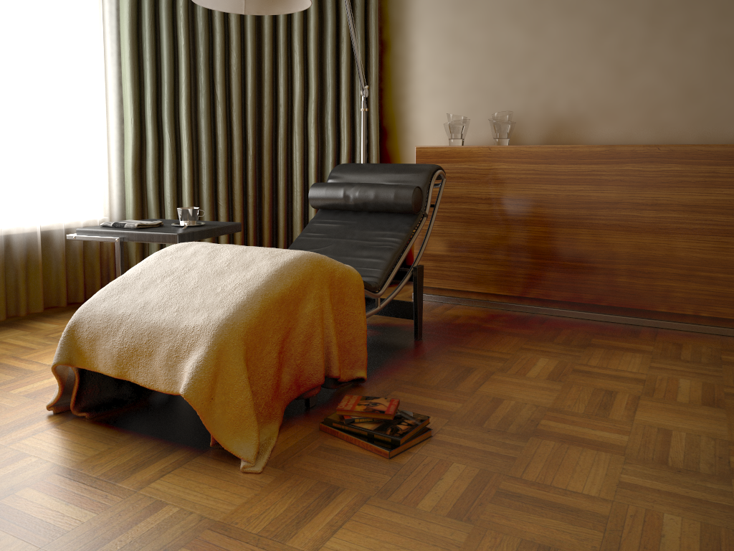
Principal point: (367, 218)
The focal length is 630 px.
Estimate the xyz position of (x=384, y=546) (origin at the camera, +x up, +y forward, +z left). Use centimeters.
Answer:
(-70, 135, -4)

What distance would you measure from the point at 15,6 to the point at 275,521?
9.13ft

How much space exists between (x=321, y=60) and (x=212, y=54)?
26.0 inches

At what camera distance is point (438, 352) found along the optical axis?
2704mm

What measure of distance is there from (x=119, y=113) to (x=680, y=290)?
3133 mm

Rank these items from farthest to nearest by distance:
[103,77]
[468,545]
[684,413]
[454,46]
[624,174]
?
[454,46], [103,77], [624,174], [684,413], [468,545]

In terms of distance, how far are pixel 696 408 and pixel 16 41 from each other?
3.30 meters

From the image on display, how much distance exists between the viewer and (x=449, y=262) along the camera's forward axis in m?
3.60

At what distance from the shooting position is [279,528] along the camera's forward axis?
1.41 m

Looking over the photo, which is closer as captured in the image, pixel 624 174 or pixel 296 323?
pixel 296 323

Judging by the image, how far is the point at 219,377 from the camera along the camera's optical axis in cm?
171

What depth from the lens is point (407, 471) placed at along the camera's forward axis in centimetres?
168

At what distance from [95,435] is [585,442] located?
4.75 ft

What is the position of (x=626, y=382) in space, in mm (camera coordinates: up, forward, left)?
(-608, 2357, -967)

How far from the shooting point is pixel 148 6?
3.52 m

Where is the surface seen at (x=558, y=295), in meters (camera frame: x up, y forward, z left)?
(-0.40, 3.33, -1.00)

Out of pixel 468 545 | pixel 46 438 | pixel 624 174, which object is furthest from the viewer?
pixel 624 174

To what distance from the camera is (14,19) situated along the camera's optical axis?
120 inches

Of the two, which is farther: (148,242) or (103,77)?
(103,77)

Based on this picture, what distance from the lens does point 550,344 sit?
2.83 metres

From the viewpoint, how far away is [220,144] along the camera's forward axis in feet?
12.2

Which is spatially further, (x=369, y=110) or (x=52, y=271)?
(x=369, y=110)

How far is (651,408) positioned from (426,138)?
7.72ft
